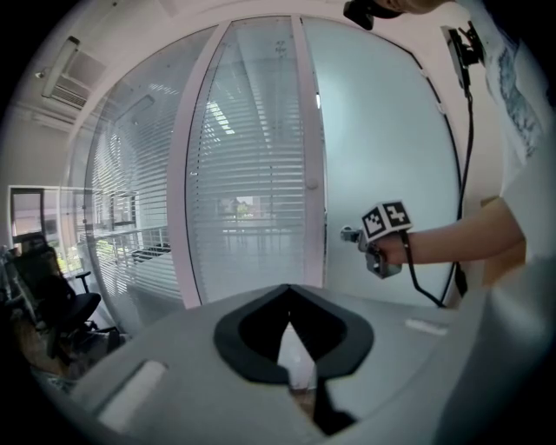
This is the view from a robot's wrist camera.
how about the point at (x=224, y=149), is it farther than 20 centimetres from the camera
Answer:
yes
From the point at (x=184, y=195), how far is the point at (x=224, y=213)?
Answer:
14.6 centimetres
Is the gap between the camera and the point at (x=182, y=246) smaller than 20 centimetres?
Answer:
no
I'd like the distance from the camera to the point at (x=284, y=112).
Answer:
33.6 centimetres
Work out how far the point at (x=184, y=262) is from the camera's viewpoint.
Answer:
36.5 centimetres
